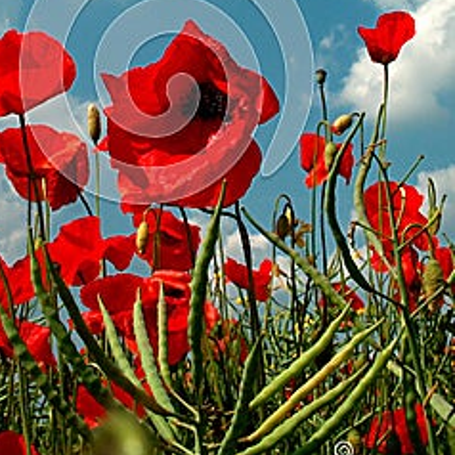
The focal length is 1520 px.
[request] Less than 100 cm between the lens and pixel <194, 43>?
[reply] Yep.
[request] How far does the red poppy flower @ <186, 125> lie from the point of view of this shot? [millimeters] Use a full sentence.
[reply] Looking through the camera, the red poppy flower @ <186, 125> is about 558 mm away.
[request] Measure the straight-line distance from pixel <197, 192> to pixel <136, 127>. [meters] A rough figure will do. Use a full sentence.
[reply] The direct distance between pixel <197, 192> and pixel <136, 127> works out to 0.04 m.
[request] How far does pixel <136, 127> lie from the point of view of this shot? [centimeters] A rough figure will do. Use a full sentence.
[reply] Seen from the camera, pixel <136, 127> lies at a depth of 56 cm.
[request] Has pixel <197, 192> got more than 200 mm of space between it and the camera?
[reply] Yep.
